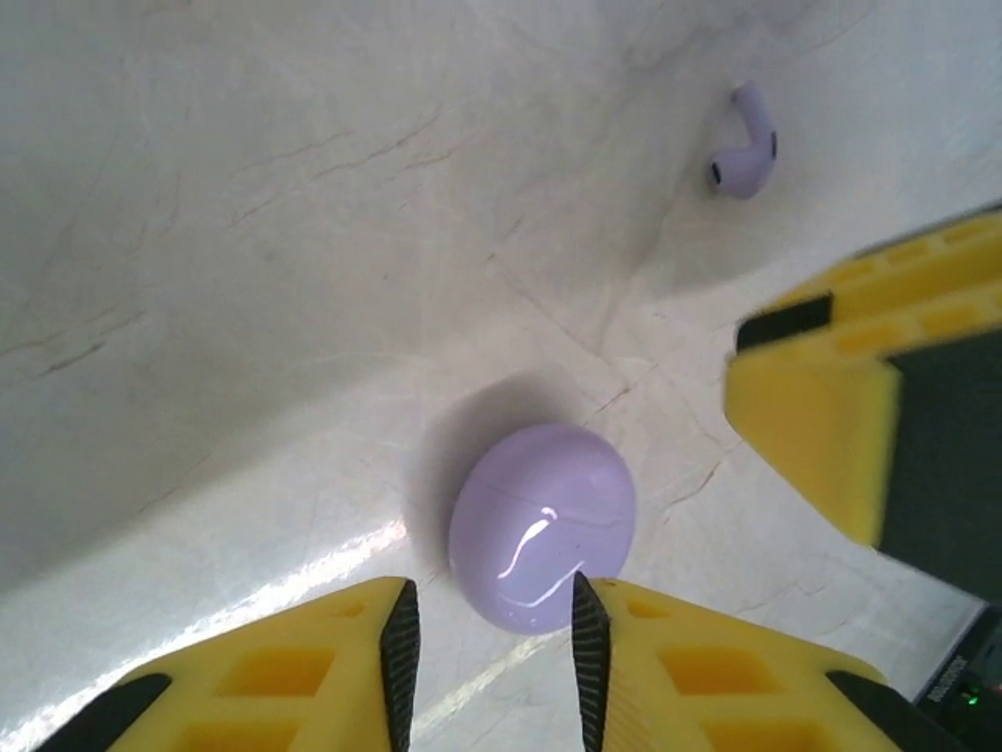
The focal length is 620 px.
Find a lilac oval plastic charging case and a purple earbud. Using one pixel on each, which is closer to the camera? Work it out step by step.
Lilac oval plastic charging case: at (544, 513), depth: about 13.1 cm
Purple earbud: at (739, 171), depth: about 16.8 cm
Compare the depths: 13.1 < 16.8
Closer to the camera: lilac oval plastic charging case
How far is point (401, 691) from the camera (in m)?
0.08
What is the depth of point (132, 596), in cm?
10.5
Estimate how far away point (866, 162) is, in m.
0.23
